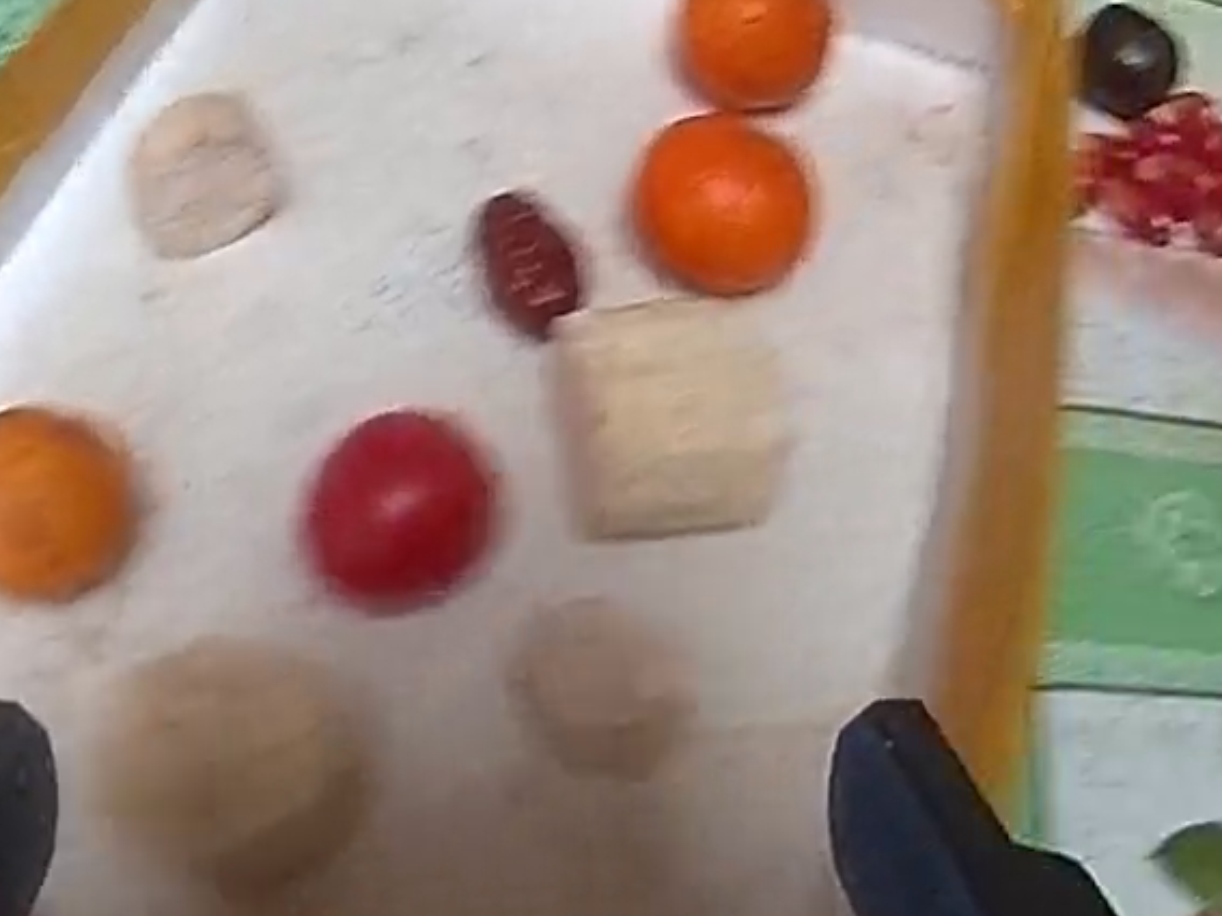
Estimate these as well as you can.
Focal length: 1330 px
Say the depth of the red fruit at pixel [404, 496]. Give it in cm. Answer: Around 20.1 centimetres.
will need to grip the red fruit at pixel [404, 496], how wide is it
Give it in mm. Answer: Around 31 millimetres.
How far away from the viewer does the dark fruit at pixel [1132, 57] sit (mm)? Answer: Around 272 millimetres.
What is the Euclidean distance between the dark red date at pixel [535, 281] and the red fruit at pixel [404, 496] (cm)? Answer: Around 5.7 centimetres.
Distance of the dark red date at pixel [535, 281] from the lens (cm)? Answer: Around 24.0 centimetres.
